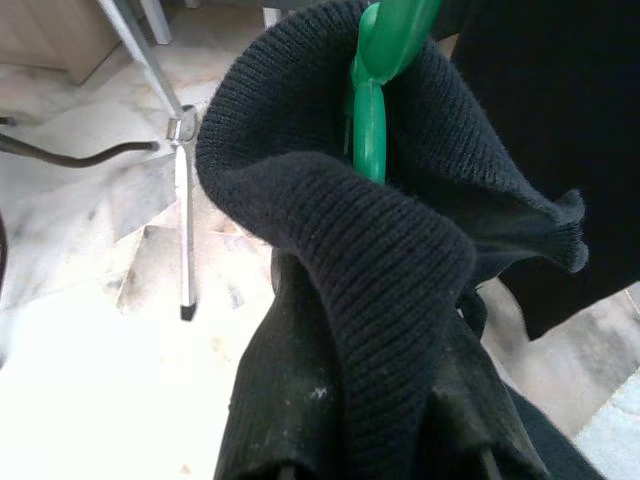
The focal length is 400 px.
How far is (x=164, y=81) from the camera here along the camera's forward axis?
60.2cm

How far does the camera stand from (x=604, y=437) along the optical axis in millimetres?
656

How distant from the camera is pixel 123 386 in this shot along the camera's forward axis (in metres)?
0.717

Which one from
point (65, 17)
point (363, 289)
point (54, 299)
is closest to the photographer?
point (363, 289)

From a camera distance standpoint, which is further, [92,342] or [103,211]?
[103,211]

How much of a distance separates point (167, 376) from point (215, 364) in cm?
8.8

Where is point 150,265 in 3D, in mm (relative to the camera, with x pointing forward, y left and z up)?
(844, 353, -45)

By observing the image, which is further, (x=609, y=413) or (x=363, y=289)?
(x=609, y=413)

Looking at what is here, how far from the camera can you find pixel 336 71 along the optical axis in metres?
0.076

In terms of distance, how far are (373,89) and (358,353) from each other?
4.5 centimetres

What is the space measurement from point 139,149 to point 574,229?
1029 mm

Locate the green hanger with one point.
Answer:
[373,90]

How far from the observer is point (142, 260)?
85.0 centimetres

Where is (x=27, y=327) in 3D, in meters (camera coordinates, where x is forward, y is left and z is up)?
(0.782, 0.570, -0.163)

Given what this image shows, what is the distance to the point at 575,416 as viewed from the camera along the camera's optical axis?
674 mm

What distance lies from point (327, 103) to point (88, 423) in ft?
2.627

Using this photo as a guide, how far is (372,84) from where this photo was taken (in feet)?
0.229

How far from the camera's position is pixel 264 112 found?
2.99 inches
